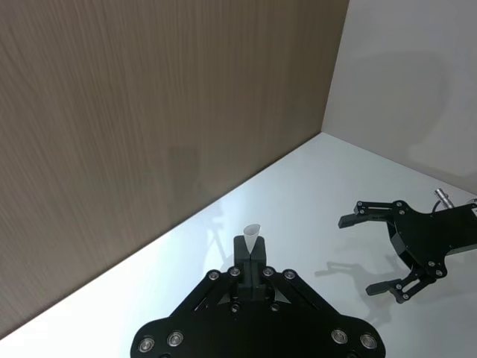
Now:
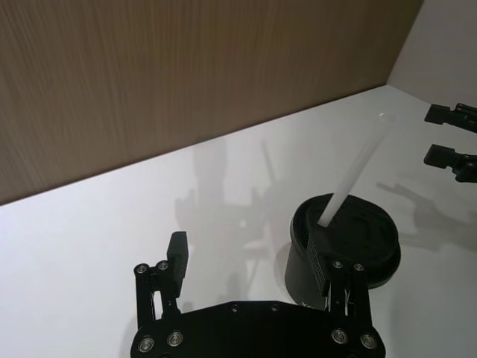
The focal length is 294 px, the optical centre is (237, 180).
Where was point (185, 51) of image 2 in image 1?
[151, 180]
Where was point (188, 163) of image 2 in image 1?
[169, 265]
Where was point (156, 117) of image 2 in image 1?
[135, 232]
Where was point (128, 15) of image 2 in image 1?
[100, 176]
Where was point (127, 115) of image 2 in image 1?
[111, 239]
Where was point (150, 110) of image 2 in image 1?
[130, 229]
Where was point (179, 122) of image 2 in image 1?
[156, 228]
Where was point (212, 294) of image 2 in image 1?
out of view
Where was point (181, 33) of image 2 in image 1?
[144, 170]
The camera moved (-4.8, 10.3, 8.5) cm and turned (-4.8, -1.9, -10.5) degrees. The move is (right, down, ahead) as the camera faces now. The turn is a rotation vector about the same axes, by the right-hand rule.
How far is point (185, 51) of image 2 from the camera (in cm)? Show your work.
Same point in image 1: (151, 180)
Lens distortion: small
Corrected for the turn = (151, 180) rotated by (4.8, 1.9, 10.5) degrees = (165, 141)
Parallax in y = 141 − 51 = 90 px
Pixels from centre = 141 − 180 = -39 px
Depth = (focal length × move down − pixels from centre × move ahead) / parallax = (294 × 10.3 − (-39) × 8.5) / 90 = (3028.2 − (-331.5)) / 90 = 3359.7 / 90 = 37.3 cm
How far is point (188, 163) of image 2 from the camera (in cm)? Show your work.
Same point in image 1: (169, 265)
Lens distortion: small
Corrected for the turn = (169, 265) rotated by (4.8, 1.9, 10.5) degrees = (169, 226)
Parallax in y = 226 − 163 = 63 px
Pixels from centre = 226 − 180 = 46 px
Depth = (focal length × move down − pixels from centre × move ahead) / parallax = (294 × 10.3 − 46 × 8.5) / 63 = (3028.2 − 391) / 63 = 2637.2 / 63 = 41.9 cm
